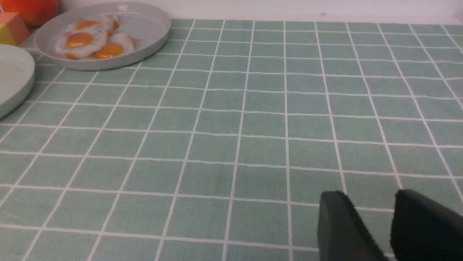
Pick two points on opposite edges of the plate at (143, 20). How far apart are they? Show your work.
Actual size: about 18.5 cm
Edges: (37, 47), (170, 25)
Size in pixels = sqrt((170 - 37)^2 + (47 - 25)^2) = 135 px
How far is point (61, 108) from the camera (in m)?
0.37
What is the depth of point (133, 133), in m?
0.34
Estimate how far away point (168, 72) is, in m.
0.42
